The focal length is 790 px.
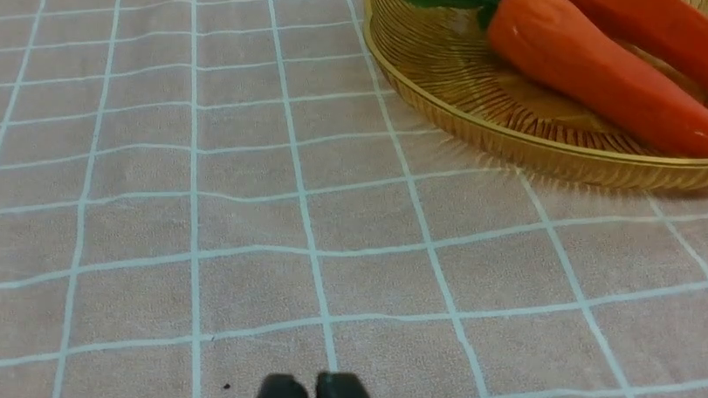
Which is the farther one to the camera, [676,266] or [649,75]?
[649,75]

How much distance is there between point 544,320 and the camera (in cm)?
29.2

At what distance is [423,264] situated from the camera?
31.3 centimetres

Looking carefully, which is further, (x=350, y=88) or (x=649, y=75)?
(x=350, y=88)

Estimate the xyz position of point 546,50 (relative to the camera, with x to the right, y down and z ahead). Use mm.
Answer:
(91, -71, 389)

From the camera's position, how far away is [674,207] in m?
0.340

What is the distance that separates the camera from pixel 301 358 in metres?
0.275

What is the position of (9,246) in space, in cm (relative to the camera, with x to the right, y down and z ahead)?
(-14.2, 2.0, 31.6)

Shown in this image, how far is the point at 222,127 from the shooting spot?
38.3 centimetres

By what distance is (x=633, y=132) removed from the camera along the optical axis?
1.218 feet

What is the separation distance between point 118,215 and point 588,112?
0.749 feet

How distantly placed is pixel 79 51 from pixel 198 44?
67mm

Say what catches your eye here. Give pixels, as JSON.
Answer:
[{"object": "amber plate", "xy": [472, 113]}]

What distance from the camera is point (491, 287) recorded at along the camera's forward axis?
30.3 cm

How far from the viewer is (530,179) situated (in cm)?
35.0

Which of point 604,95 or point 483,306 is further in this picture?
point 604,95

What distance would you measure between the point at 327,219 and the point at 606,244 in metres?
0.111

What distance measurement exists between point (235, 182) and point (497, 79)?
152 mm
